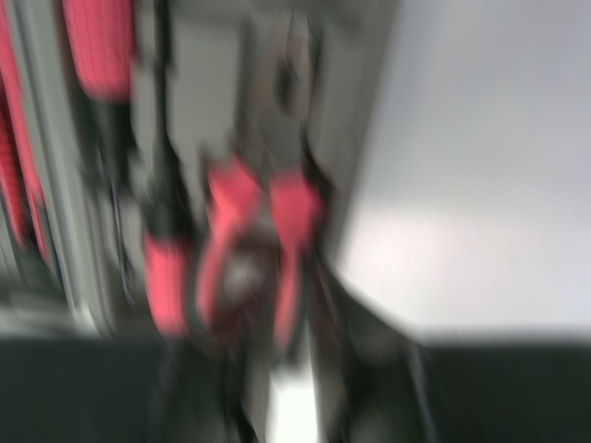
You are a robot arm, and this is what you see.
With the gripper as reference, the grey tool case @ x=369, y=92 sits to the right.
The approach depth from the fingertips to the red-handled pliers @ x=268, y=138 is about 0.028 metres.
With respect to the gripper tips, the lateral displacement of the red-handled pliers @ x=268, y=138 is 0.009 metres to the left.
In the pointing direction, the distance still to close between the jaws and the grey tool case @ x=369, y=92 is 0.031 metres.
